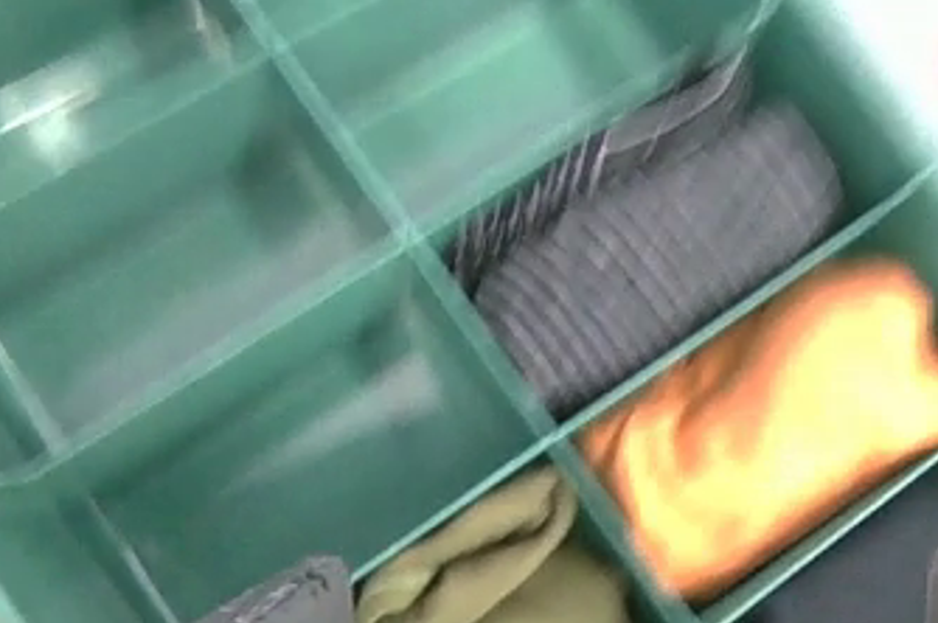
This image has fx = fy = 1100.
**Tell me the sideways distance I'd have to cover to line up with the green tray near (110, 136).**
left by 4.9 inches

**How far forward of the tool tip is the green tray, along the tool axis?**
approx. 5.5 inches

